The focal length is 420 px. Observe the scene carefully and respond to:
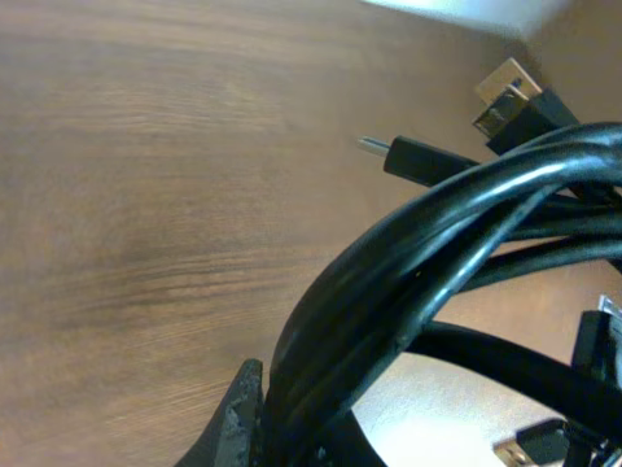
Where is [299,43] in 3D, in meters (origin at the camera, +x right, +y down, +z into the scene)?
(-0.015, -0.244, 0.539)

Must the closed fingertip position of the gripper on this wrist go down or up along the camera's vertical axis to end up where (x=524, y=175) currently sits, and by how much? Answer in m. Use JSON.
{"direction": "up", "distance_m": 0.044}

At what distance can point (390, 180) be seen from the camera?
0.509 m

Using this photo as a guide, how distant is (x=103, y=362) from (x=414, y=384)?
275 mm

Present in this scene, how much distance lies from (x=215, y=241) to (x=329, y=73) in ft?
0.967

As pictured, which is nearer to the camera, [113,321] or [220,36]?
[113,321]

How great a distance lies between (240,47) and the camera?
1.587 ft

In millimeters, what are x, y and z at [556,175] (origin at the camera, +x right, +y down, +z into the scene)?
(45, -11, 79)

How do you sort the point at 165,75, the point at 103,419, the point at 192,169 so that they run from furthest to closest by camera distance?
the point at 165,75 → the point at 192,169 → the point at 103,419

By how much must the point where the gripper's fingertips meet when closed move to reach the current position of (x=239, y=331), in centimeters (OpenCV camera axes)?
(-5.4, 4.6, 24.9)

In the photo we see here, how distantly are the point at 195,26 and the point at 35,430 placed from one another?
1.358 ft

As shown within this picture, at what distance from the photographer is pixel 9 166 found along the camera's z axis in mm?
311

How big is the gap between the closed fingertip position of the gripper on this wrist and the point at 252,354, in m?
0.258

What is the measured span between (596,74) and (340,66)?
564 mm

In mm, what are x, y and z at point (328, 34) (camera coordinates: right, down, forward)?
(23, -272, 576)

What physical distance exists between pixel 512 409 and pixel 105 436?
0.396 m

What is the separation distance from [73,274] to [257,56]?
12.74 inches

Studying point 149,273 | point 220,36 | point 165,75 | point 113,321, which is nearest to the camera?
point 113,321

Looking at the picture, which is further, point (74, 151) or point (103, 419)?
point (74, 151)

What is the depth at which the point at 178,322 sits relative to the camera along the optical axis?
12.72 inches

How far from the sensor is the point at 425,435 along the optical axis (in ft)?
1.271

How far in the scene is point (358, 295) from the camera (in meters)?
0.076

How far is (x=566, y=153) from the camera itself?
79mm

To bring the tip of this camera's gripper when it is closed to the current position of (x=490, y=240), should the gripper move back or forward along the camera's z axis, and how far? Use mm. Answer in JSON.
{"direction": "back", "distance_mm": 17}

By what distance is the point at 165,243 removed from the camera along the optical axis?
1.131 ft

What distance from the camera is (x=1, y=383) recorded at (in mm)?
255

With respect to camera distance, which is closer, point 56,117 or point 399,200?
point 56,117
